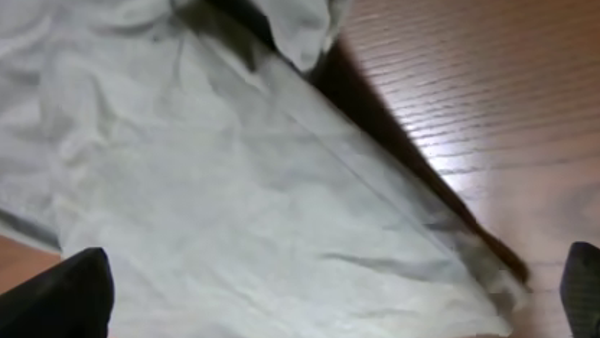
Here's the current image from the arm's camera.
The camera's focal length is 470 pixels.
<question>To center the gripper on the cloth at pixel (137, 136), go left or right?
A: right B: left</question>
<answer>B</answer>
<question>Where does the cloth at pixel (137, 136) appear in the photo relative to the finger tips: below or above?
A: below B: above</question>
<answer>B</answer>
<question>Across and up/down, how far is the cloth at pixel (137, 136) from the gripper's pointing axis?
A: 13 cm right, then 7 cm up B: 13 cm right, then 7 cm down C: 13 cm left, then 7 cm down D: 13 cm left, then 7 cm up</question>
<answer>C</answer>
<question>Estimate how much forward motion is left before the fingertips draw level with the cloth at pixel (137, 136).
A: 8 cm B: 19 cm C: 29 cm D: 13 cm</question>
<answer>B</answer>
